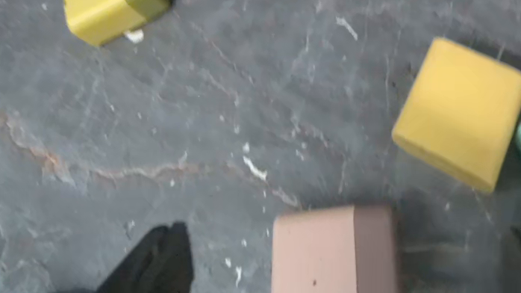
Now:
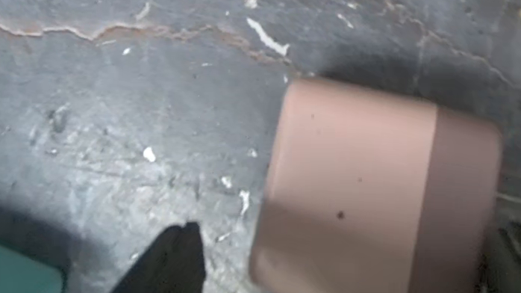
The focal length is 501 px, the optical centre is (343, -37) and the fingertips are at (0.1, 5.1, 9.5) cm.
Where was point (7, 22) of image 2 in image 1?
[103, 169]
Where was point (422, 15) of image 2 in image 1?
[344, 148]
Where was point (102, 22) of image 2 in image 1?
[159, 165]
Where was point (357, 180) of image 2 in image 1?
[319, 261]
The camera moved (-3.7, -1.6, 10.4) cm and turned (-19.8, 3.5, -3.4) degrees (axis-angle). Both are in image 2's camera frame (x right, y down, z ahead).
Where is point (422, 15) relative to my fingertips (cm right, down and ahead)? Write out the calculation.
Match in image 1: (344, 148)
Lens distortion: small
With the camera's turn undone = (344, 148) rotated by (19.8, -3.5, 3.4) degrees = (309, -34)
Disparity in x = 309 - 422 = -113 px
Pixels from centre = 309 - 343 = -34 px
Depth = (focal length · move right - pixels from centre · move ahead) / disparity = (501 · (-3.7) - (-34) · 10.4) / (-113) = (-1853.7 - (-353.6)) / (-113) = -1500.1 / (-113) = 13.3 cm
Right of the camera = (x - centre x) · depth / focal length = (422 - 343) · 13.3 / 501 = 2.1 cm
Down from the camera = (y - centre y) · depth / focal length = (15 - (-37)) · 13.3 / 501 = 1.4 cm
Offset = (right, down, depth) - fingertips = (2.1, 1.4, 13.3) - (0.1, 5.1, 9.5) = (2.0, -3.7, 3.8) cm
If I closed now, would that point be between the fingertips? no
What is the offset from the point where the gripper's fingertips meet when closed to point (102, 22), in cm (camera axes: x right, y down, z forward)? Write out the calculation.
Match in image 1: (159, 165)
Lens distortion: small, but non-square pixels can throw off triangulation
Depth by eye ≈ 13.9 cm
Right of the camera = (x - centre x) · depth / focal length = (102 - 343) · 13.9 / 501 = -6.7 cm
Down from the camera = (y - centre y) · depth / focal length = (22 - (-37)) · 13.9 / 501 = 1.6 cm
Offset = (right, down, depth) - fingertips = (-6.7, 1.6, 13.9) - (0.1, 5.1, 9.5) = (-6.8, -3.5, 4.4) cm
If I closed now, would that point be between the fingertips? no
